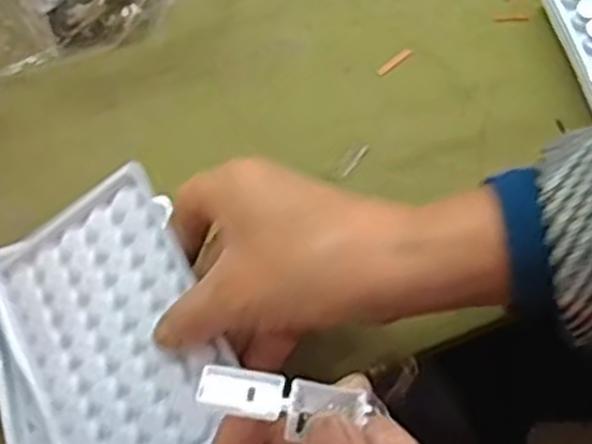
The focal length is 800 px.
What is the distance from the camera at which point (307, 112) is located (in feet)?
1.44

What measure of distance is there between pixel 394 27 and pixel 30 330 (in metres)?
0.24

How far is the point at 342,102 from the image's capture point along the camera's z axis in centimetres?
43.6

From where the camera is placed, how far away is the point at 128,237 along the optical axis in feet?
1.26

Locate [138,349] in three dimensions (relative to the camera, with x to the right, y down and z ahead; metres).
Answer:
(-0.064, 0.054, 0.372)

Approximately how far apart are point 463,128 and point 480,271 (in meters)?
0.15

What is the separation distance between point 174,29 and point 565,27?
0.22 metres

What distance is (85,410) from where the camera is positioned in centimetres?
37.8

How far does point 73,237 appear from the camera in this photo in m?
0.40

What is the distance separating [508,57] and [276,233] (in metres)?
0.19

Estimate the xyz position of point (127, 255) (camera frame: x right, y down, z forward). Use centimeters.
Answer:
(-7.1, 1.4, 38.2)

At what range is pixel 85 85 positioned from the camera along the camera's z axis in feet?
1.52

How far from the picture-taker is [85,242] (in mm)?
394

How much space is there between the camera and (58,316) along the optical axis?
15.51 inches

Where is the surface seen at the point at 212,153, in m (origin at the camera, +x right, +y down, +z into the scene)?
(-0.041, -0.037, 0.437)

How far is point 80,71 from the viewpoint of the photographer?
467mm

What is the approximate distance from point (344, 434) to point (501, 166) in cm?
19.5

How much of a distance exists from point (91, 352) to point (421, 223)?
0.559ft
